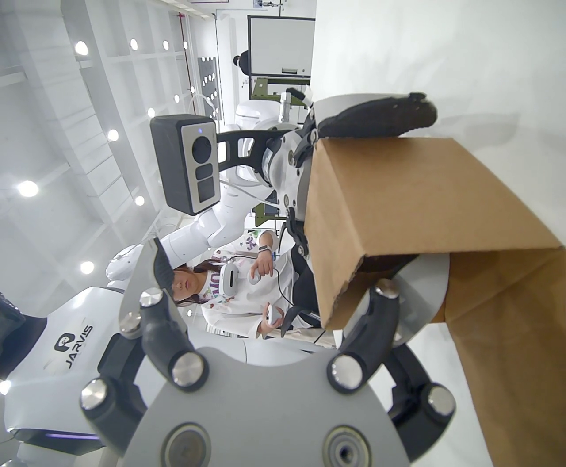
What's the camera's distance to the spot at (129, 94) in meters? Just the number.
4.05
The spot at (495, 109) or the spot at (88, 78), which one's closer?
spot at (495, 109)
Does the spot at (99, 265) sit beyond the 8 m mark from the camera? Reply YES or NO.
NO.
